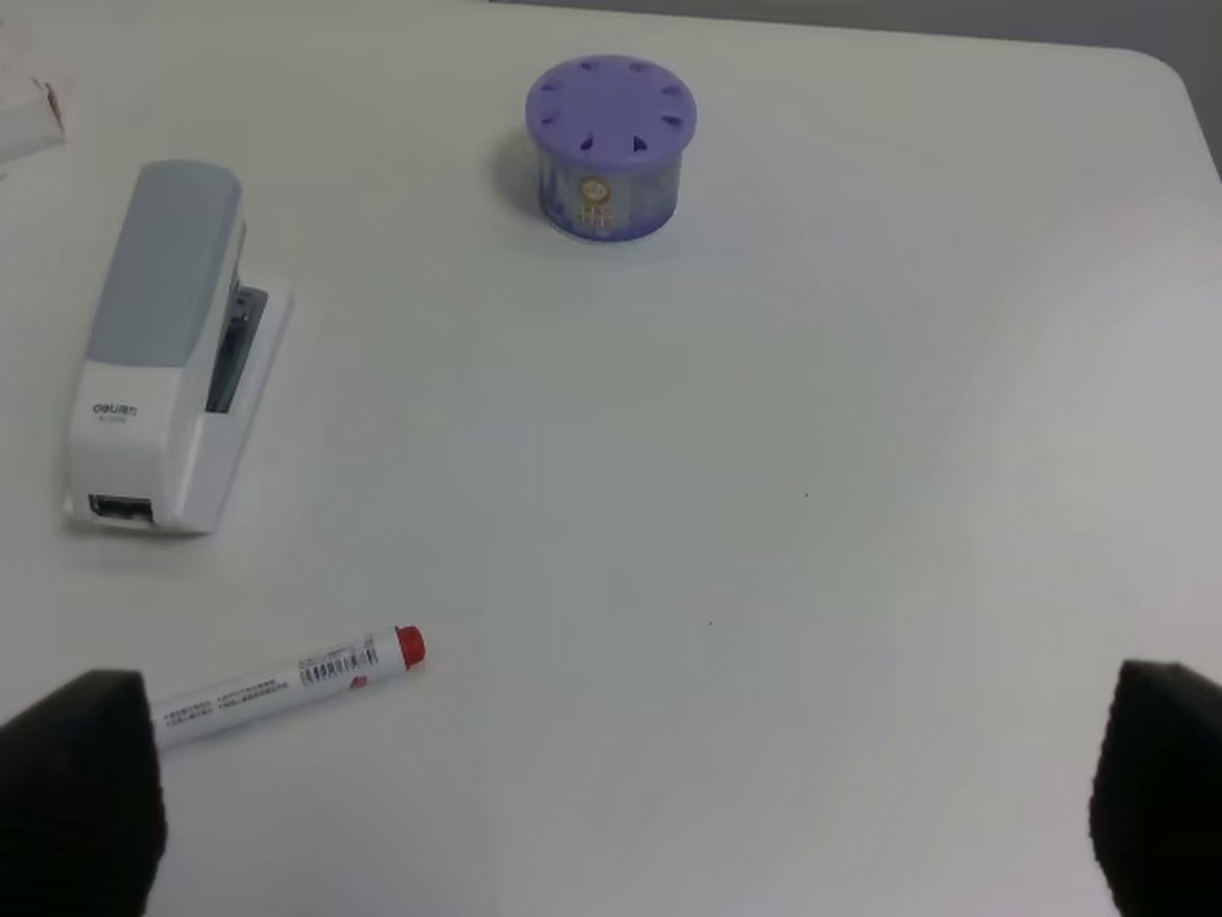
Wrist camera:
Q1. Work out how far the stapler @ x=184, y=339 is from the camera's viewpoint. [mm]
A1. about 414mm

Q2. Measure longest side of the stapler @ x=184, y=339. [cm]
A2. about 13.9cm

